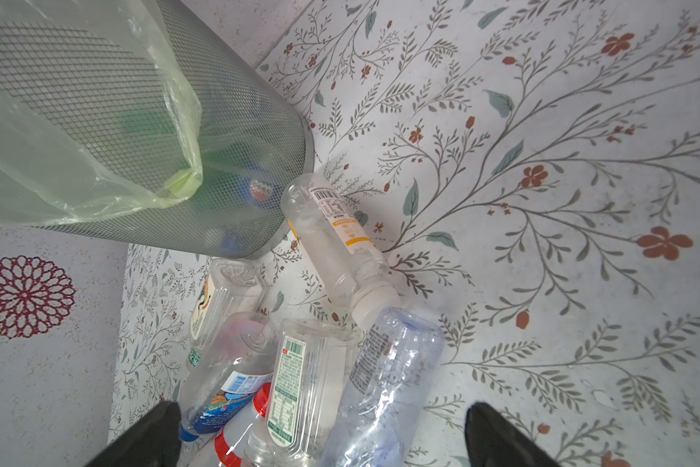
the white-capped bottle at 349,263 L/R:
right
fingertips to the white-capped bottle at 349,263 along approach axis (mm):
142
